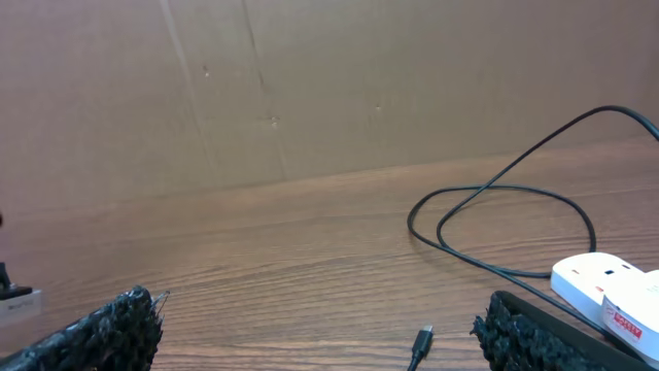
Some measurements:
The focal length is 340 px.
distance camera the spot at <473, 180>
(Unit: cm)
52.5 cm

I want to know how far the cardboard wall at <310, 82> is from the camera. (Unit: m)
0.584 m

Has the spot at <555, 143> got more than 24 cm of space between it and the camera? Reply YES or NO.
YES

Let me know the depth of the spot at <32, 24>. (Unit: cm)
59.1 cm

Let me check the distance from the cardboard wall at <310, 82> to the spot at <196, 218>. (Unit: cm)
31.1 cm

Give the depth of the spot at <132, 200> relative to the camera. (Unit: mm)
723 mm

